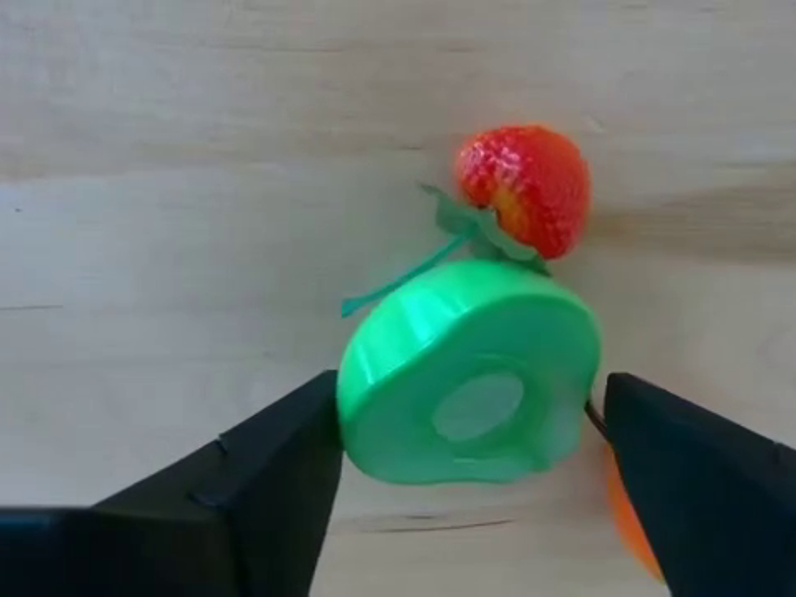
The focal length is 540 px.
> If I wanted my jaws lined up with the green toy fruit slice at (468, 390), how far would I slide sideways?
left 0.2 cm
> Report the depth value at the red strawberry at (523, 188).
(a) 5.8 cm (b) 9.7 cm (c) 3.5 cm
b
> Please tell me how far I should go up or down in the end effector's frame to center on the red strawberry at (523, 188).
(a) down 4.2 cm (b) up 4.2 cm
b
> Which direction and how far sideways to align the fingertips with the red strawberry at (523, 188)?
right 0.8 cm
